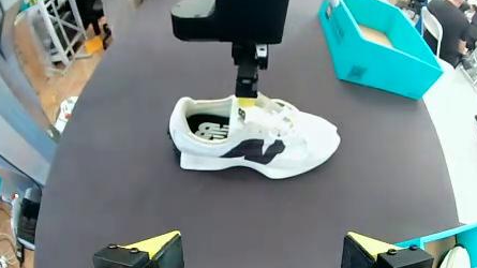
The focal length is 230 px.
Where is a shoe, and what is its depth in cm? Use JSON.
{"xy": [271, 137], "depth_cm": 33.2}
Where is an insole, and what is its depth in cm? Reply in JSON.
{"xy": [211, 127], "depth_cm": 36.5}
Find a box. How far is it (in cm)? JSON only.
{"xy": [392, 61], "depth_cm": 45.6}
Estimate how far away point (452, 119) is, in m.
0.649
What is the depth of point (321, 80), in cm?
52.3
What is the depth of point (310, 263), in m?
0.334
